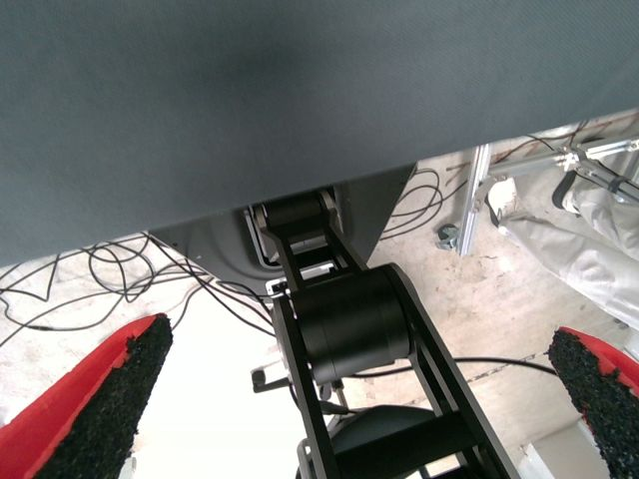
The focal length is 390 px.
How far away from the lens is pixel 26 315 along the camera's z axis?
1079 mm

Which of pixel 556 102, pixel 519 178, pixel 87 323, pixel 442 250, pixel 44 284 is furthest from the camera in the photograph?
pixel 442 250

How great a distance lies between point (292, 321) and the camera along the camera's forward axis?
0.446m

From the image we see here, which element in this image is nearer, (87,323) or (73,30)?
(73,30)

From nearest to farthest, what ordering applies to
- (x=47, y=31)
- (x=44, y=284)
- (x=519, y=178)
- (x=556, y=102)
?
(x=47, y=31) → (x=556, y=102) → (x=44, y=284) → (x=519, y=178)

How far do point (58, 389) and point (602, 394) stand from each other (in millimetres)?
101

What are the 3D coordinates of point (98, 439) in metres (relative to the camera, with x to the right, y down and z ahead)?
(-0.039, 0.034, 0.066)

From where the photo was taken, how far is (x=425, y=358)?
43.2cm

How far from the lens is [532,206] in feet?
4.689

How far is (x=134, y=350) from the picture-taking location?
78 mm

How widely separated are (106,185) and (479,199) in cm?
120.4

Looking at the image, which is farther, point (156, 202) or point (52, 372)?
point (52, 372)

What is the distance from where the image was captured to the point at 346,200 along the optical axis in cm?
87.4

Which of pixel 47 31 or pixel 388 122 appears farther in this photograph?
pixel 388 122

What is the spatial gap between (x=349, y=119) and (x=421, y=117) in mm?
32

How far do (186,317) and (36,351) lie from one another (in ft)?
1.435

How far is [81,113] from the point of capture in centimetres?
12.8

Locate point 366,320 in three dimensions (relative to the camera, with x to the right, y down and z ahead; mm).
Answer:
(47, 89, 448)

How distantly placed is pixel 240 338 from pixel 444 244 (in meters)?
0.800

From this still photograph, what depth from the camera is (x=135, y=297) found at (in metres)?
1.138

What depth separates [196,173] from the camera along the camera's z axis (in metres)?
0.151

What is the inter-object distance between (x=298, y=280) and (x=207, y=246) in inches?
13.79

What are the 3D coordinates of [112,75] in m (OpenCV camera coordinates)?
(-0.069, -0.054, 0.124)
